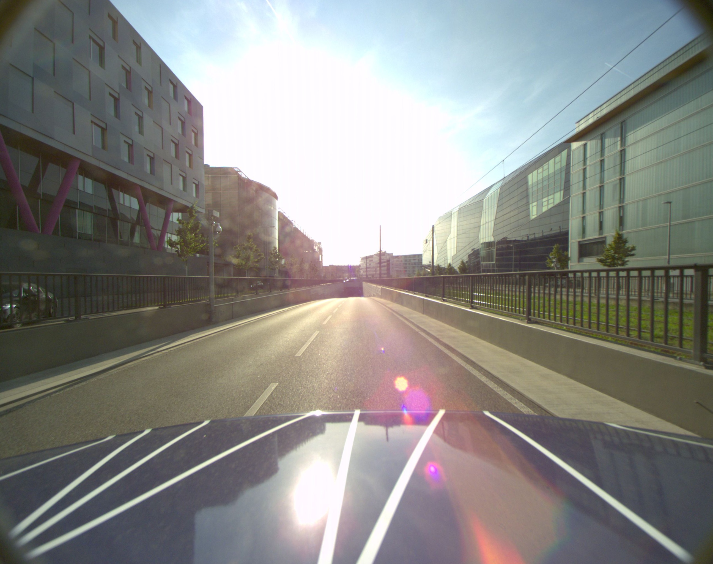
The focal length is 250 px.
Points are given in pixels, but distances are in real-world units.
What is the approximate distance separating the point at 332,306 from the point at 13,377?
54.8 feet

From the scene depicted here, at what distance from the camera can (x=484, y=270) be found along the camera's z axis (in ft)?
222

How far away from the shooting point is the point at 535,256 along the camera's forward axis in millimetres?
48218

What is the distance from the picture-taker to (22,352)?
14.4ft

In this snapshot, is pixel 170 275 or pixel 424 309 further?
pixel 170 275

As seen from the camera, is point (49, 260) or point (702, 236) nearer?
point (49, 260)

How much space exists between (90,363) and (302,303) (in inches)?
736

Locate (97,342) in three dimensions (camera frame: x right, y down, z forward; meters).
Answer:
(-5.90, 1.30, 5.66)

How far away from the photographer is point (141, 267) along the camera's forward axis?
1068 inches

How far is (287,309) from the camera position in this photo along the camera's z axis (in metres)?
18.5

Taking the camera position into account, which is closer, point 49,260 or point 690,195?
point 49,260

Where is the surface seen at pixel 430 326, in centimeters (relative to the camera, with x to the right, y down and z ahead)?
(265, 154, 920)

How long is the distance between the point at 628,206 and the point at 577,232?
7.47 metres

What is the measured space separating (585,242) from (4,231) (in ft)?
202

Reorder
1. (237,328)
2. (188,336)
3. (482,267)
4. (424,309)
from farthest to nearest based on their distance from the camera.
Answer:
(482,267) → (424,309) → (237,328) → (188,336)

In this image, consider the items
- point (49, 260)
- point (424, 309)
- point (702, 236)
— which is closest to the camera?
point (424, 309)

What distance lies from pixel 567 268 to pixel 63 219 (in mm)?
62518

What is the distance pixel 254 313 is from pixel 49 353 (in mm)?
9480

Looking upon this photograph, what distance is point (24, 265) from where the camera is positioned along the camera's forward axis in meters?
17.5

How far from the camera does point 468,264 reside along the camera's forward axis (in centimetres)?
6925

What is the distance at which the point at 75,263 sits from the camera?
818 inches

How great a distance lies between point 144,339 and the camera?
6.91 metres

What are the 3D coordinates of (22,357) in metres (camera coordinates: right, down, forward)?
(-5.89, 1.27, 4.40)
